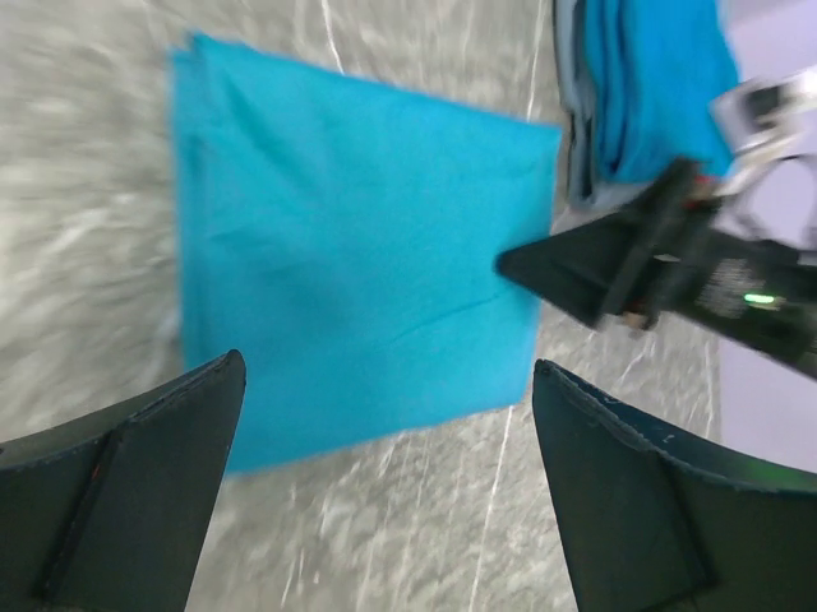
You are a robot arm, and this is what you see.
1. Before grasping the teal cloth at <350, 207>, does the gripper need to go left? Yes or no?
yes
2. Depth to the teal cloth at <350, 207>, please. Measure in centimeters.
26.0
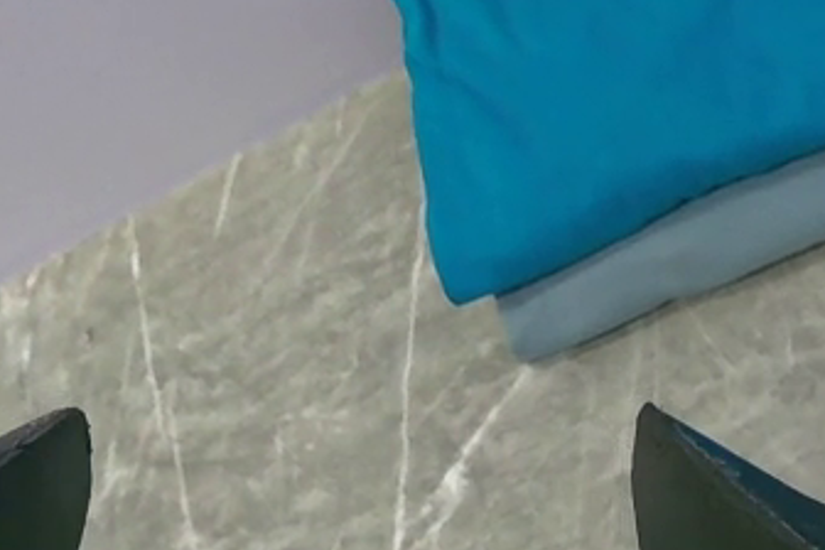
3. Before grasping the cloth at <624, 52>, does the gripper need to go left? Yes or no?
no
4. Depth to the cloth at <624, 52>, please. Measure in centimeters.
40.8
